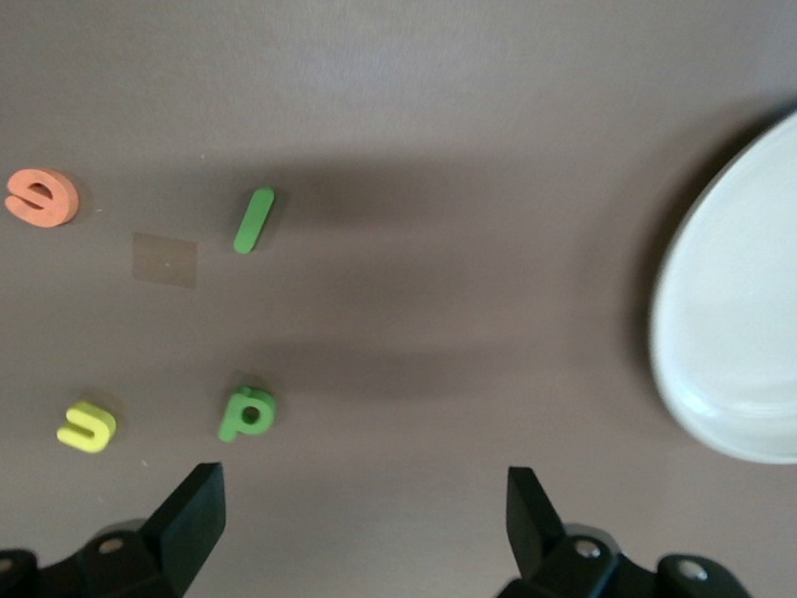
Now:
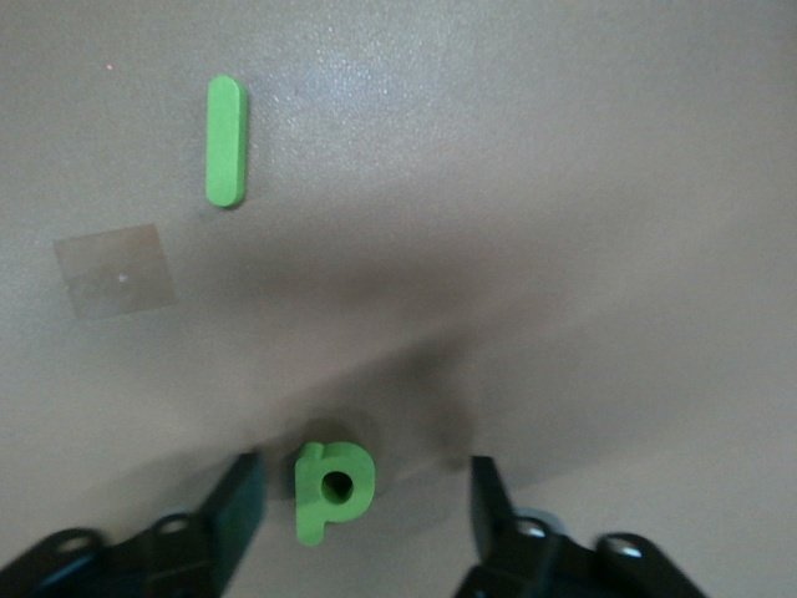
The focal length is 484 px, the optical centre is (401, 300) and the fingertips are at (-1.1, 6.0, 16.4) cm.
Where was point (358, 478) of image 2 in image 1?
[264, 413]
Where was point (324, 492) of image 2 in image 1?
[242, 416]
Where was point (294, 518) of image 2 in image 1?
[220, 425]
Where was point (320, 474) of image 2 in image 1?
[243, 405]
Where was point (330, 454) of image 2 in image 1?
[253, 396]
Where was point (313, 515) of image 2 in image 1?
[232, 425]
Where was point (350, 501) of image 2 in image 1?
[256, 424]
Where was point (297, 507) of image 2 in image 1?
[224, 419]
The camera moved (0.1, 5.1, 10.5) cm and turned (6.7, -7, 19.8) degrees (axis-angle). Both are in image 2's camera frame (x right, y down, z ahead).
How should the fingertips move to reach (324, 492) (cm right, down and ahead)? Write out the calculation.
Match in image 1: (242, 416)
Lens distortion: small
With the camera's turn undone = (242, 416) rotated by (-6.7, 7, -19.8) degrees = (358, 511)
Parallax in x = 358 - 324 = 34 px
Pixels from centre = 358 - 401 = -43 px
Depth = (focal length * move right - pixels from centre * move ahead) / parallax = (484 * 0.1 - (-43) * 10.5) / 34 = (48.4 - (-451.5)) / 34 = 499.9 / 34 = 14.7 cm
Right of the camera = (x - centre x) * depth / focal length = (324 - 401) * 14.7 / 484 = -2.3 cm
Down from the camera = (y - centre y) * depth / focal length = (492 - 300) * 14.7 / 484 = 5.8 cm
Offset = (right, down, depth) - fingertips = (-2.3, 5.8, 14.7) - (-1.1, 6.0, 16.4) = (-1.2, -0.2, -1.7) cm
If I closed now, would that point be between the fingertips? yes
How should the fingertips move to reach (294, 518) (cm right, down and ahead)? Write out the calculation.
Match in image 1: (220, 425)
Lens distortion: small
With the camera's turn undone = (220, 425) rotated by (-6.7, 7, -19.8) degrees = (340, 527)
Parallax in x = 340 - 294 = 46 px
Pixels from centre = 340 - 401 = -61 px
Depth = (focal length * move right - pixels from centre * move ahead) / parallax = (484 * 0.1 - (-61) * 10.5) / 46 = (48.4 - (-640.5)) / 46 = 688.9 / 46 = 15.0 cm
Right of the camera = (x - centre x) * depth / focal length = (294 - 401) * 15.0 / 484 = -3.3 cm
Down from the camera = (y - centre y) * depth / focal length = (518 - 300) * 15.0 / 484 = 6.8 cm
Offset = (right, down, depth) - fingertips = (-3.3, 6.8, 15.0) - (-1.1, 6.0, 16.4) = (-2.2, 0.8, -1.4) cm
If I closed now, would that point be between the fingertips? maybe
